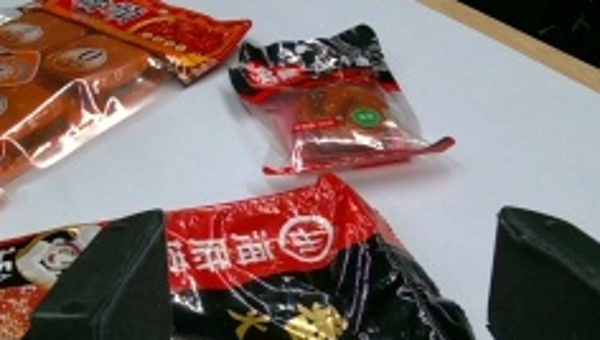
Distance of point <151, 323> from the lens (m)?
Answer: About 0.082 m
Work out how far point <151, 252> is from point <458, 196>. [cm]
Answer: About 26.5 cm
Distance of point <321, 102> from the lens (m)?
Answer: About 0.354 m
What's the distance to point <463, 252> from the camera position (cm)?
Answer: About 28.7 cm
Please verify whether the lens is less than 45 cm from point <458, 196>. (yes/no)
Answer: Yes
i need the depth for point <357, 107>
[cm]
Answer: About 34.9 cm
